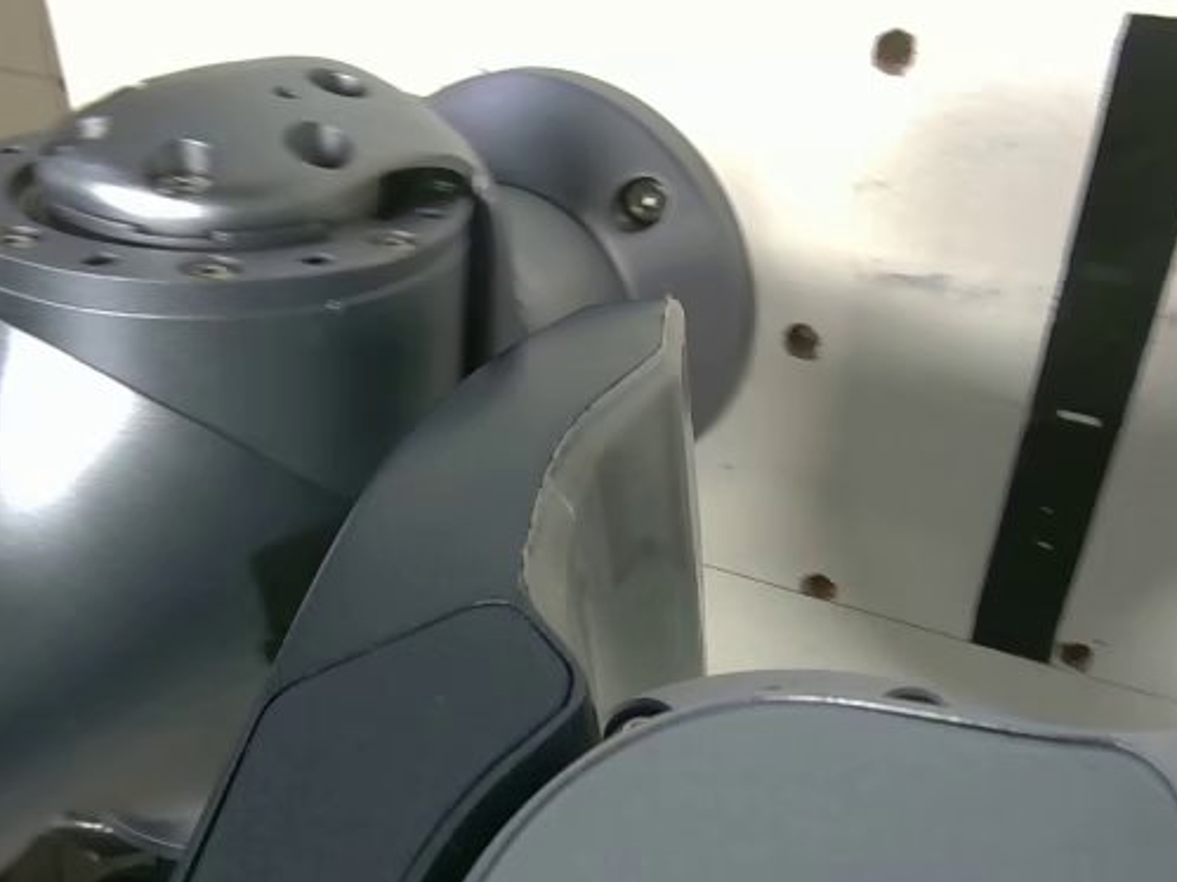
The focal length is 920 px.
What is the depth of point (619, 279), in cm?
20.0
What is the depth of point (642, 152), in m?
0.20
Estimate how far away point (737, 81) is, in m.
0.20
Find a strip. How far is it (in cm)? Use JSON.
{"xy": [1168, 62], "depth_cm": 16.6}
